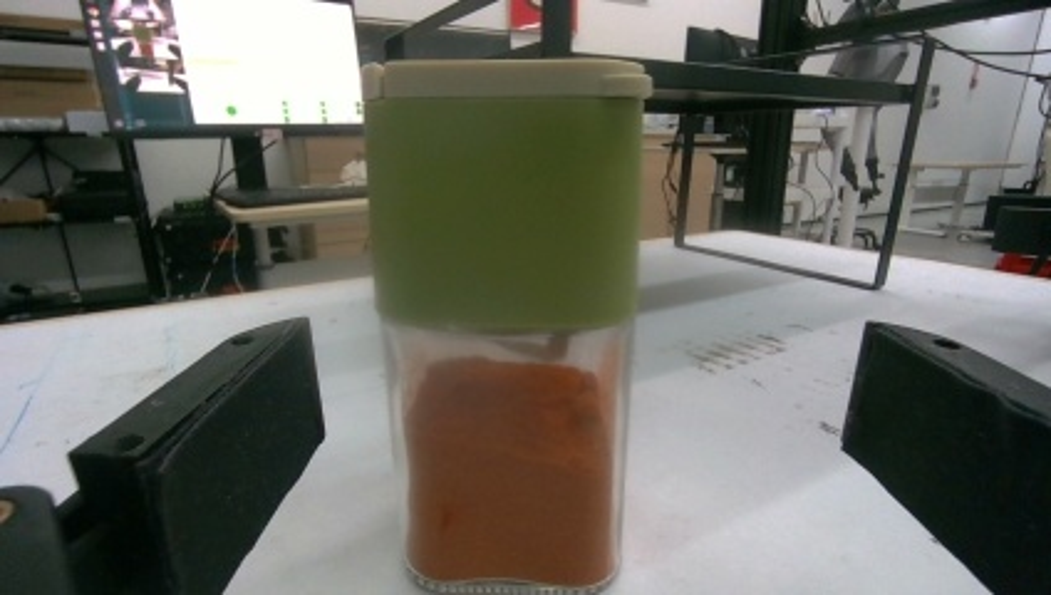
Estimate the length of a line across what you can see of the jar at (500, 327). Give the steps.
True size ≈ 5.5 cm
Edges: (382, 327), (630, 327)
Size in pixels = 630 − 382 = 248 px
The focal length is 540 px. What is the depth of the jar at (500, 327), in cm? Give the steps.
Distance from the camera = focal length × true size / size in pixels = 540 × 5.5 / 248 = 12.0 cm
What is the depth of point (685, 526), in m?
0.16
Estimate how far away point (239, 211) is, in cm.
114.6
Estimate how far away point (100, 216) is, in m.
2.37
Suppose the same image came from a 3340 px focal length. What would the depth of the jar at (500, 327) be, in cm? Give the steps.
Distance from the camera = focal length × true size / size in pixels = 3340 × 5.5 / 248 = 74.1 cm
